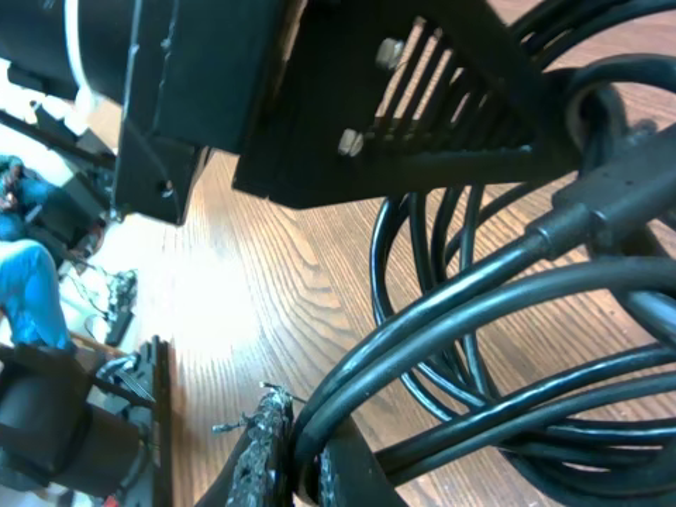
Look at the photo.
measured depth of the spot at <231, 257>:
22.1 in.
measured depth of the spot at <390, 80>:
3.7 in.
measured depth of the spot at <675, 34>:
15.7 in.
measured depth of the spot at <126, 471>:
14.2 in.
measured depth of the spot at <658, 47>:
15.7 in.
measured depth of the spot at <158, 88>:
2.7 in.
